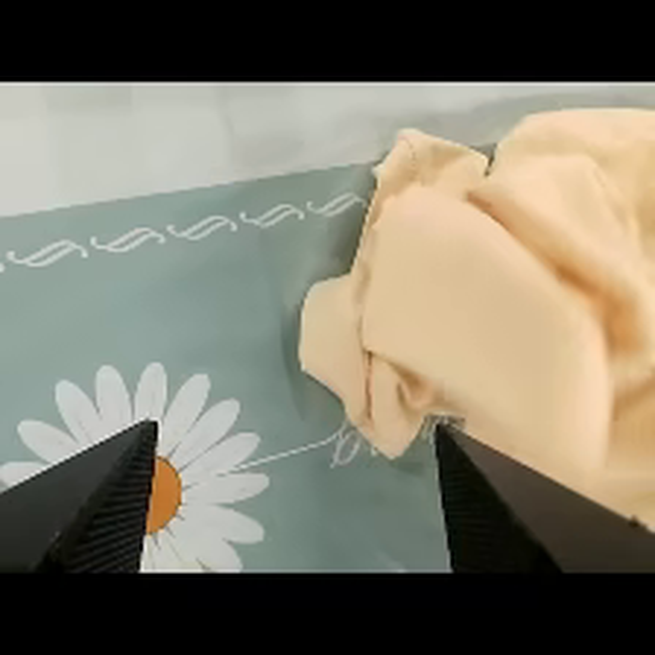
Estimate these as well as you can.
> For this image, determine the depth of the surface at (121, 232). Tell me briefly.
It's 31.7 centimeters away.
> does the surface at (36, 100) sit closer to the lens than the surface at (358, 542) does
Yes.
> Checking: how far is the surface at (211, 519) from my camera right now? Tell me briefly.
Looks like 33.2 centimeters.
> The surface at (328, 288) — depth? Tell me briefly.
That's 34.4 centimeters.
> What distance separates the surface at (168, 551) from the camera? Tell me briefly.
I'd say 32.5 centimeters.
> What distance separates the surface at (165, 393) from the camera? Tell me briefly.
Approximately 32.4 centimeters.
